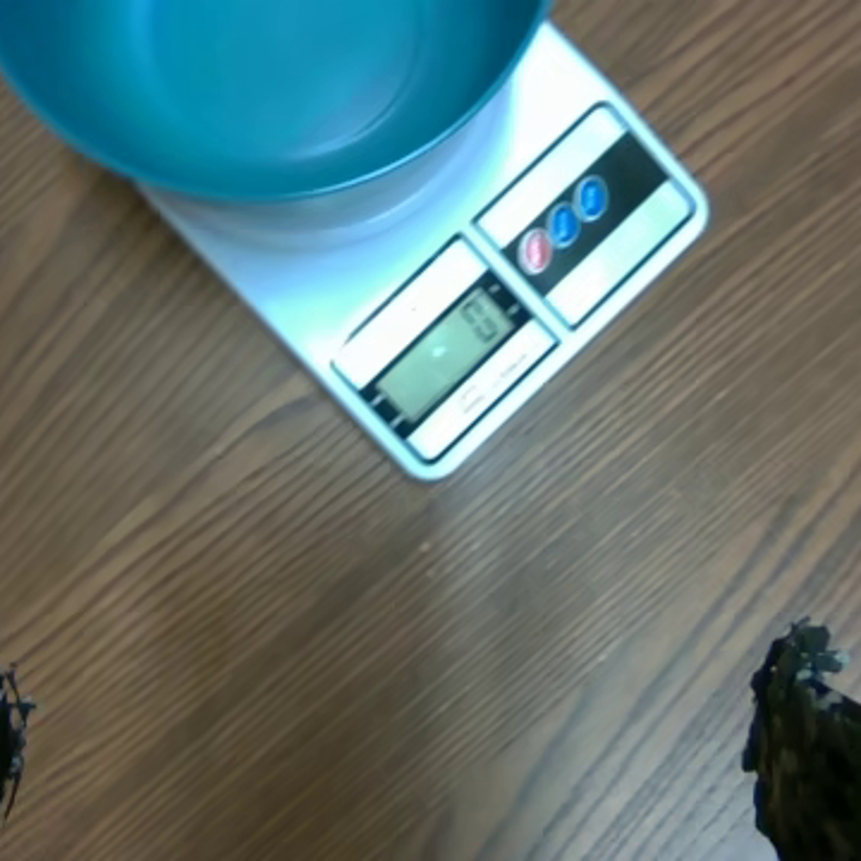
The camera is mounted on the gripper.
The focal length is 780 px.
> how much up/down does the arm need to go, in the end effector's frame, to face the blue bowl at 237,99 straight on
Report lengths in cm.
Up by 5.8 cm.
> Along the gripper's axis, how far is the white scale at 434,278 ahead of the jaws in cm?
About 20.7 cm.
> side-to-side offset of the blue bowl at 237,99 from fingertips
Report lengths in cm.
Left by 5.3 cm.
